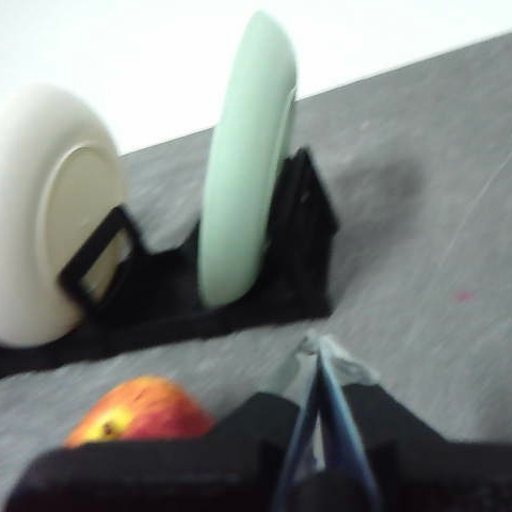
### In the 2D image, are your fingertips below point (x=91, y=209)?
Yes.

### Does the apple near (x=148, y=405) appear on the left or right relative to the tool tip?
I'd say left.

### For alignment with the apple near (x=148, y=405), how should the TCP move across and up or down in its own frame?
Move the gripper 3.1 in to the left and 2.9 in down.

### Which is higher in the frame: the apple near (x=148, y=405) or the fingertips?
The fingertips are higher in the frame.

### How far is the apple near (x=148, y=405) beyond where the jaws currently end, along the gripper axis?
Looks like 2.6 in.

